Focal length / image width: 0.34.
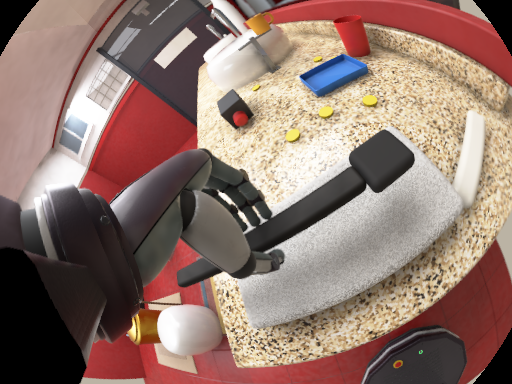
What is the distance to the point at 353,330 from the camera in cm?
16.8

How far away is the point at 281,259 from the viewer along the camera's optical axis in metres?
0.158

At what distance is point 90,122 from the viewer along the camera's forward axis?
2.104 metres

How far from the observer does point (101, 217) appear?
0.040 metres

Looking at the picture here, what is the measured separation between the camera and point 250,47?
21.73 inches

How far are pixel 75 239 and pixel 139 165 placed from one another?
4.195 m

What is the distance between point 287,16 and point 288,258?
1200 mm

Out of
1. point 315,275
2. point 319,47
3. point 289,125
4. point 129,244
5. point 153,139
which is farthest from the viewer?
point 153,139

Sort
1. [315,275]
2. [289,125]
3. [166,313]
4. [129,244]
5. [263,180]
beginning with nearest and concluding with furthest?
[129,244] < [315,275] < [263,180] < [289,125] < [166,313]

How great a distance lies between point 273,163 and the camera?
0.395 metres

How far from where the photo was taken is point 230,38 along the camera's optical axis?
1.252 meters

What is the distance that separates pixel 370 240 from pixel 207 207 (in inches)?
7.57

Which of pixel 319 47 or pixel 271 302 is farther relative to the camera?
pixel 319 47

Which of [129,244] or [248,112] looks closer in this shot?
[129,244]

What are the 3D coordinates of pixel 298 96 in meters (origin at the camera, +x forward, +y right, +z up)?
(0.447, 0.124, 0.279)

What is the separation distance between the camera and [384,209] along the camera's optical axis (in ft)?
0.578

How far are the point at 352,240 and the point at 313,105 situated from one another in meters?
0.355

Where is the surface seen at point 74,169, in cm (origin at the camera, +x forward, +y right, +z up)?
(237.3, -408.6, 50.7)

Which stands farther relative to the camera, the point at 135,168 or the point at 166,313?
the point at 135,168

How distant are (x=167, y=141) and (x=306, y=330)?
12.129ft

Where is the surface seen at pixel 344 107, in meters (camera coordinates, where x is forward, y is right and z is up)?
(0.338, 0.206, 0.197)

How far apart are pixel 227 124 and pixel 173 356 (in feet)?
8.141

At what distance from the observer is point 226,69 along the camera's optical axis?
2.068 feet
